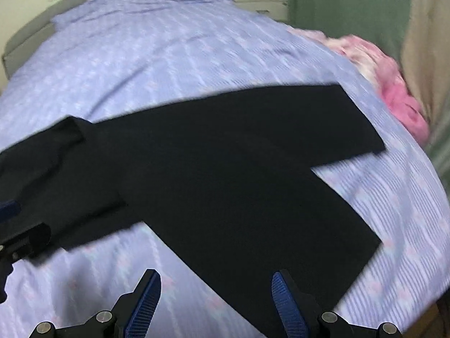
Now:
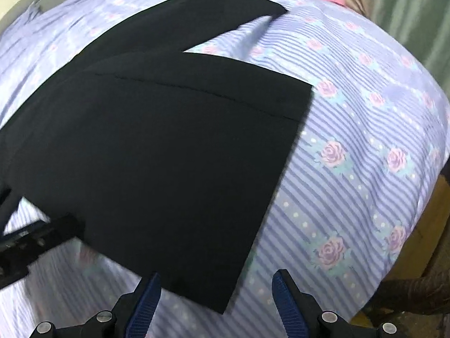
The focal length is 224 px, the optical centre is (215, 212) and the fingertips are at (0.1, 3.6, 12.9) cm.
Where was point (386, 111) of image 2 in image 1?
[413, 262]
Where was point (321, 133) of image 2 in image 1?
[374, 273]
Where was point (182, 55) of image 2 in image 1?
[309, 172]
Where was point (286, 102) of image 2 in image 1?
[362, 247]
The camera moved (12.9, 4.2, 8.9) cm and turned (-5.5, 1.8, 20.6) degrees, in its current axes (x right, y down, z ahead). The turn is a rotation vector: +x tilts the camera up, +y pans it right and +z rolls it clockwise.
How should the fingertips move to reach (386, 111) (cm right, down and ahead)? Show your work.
In image 1: (413, 262)
Lens distortion: too large to triangulate
Depth ≈ 14.9 cm
Right of the camera ≈ 16.2 cm
Down from the camera ≈ -9.6 cm
From the fingertips = (right, down, depth) − fingertips = (16.2, -9.6, 14.9) − (0.1, 3.6, 12.9) = (16.1, -13.2, 2.0) cm
Would closing now pinch that exact spot? no
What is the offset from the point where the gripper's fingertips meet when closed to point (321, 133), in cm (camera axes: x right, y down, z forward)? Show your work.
In image 1: (374, 273)
Lens distortion: too large to triangulate
Depth ≈ 14.9 cm
Right of the camera ≈ 8.1 cm
Down from the camera ≈ -6.1 cm
From the fingertips = (right, down, depth) − fingertips = (8.1, -6.1, 14.9) − (0.1, 3.6, 12.9) = (8.0, -9.7, 2.0) cm
Would closing now pinch that exact spot? no
